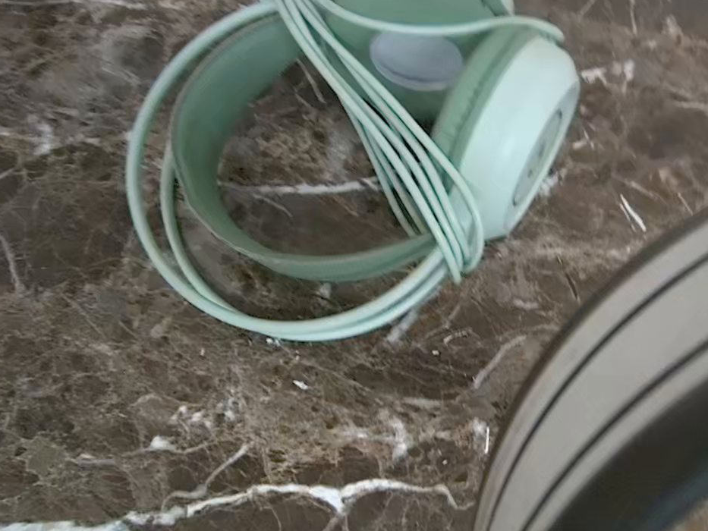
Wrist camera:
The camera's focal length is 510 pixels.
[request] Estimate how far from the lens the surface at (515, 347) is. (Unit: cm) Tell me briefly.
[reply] Estimated at 27.9 cm.
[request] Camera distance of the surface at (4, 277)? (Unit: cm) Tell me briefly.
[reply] About 31.4 cm from the camera.
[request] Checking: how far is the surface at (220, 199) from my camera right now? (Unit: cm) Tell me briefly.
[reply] Its depth is about 29.8 cm.
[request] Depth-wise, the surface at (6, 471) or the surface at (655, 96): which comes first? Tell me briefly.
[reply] The surface at (6, 471), it seems.
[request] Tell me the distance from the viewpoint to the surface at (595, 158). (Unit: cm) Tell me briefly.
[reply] Roughly 31.5 cm from the viewpoint.
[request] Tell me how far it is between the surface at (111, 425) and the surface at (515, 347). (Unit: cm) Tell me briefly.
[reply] Around 20.8 cm, point to point.
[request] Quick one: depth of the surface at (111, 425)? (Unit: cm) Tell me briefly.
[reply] I'd say 28.5 cm.
